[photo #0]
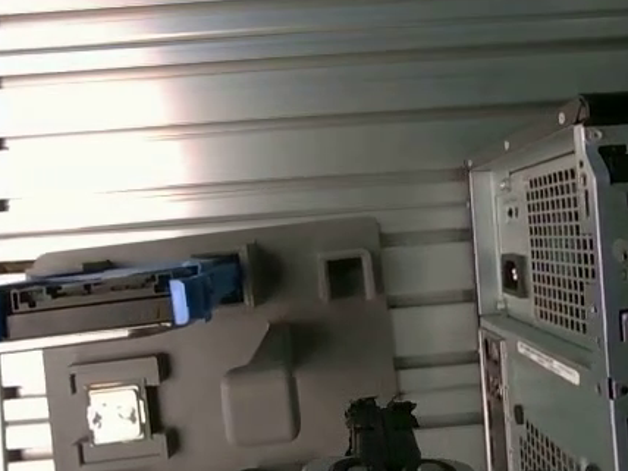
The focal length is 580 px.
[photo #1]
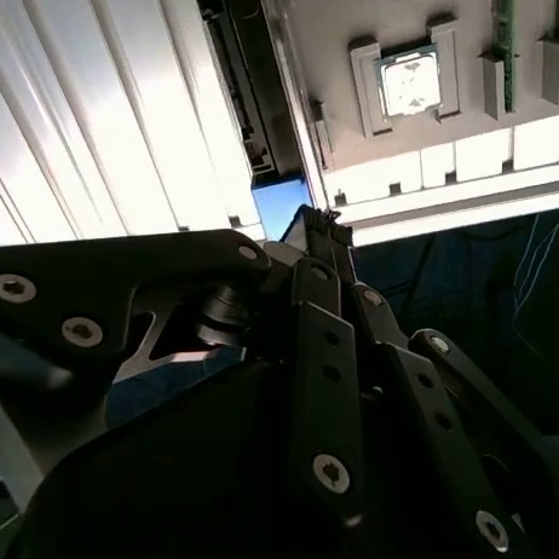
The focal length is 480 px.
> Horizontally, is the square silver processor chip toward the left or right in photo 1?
right
